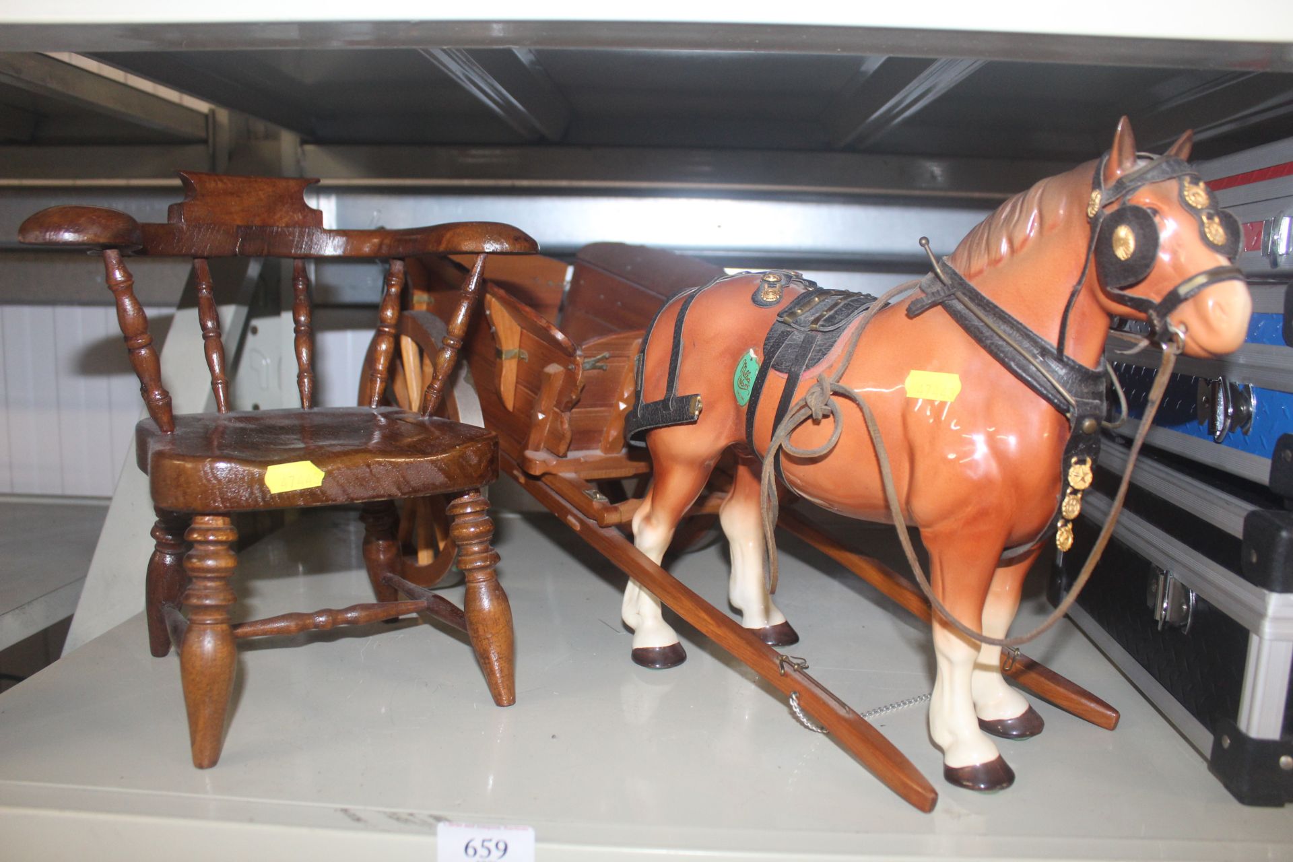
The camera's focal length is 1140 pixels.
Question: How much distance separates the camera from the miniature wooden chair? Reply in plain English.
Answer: In this image, the depth of the miniature wooden chair is roughly 51.8 cm.

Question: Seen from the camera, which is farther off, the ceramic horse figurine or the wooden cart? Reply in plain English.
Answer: Looking at the ceramic horse figurine and the wooden cart, the one further back is the wooden cart.

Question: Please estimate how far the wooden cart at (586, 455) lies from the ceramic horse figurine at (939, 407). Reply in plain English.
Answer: Between the wooden cart at (586, 455) and the ceramic horse figurine at (939, 407), the distance is 22.9 cm.

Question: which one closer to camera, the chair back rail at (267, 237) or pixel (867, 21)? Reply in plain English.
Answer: In the depth comparison of the chair back rail at (267, 237) and pixel (867, 21), the closer one is pixel (867, 21).

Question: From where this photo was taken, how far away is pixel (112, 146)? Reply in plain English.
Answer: The estimated depth of pixel (112, 146) from the camera is 86.1 cm.

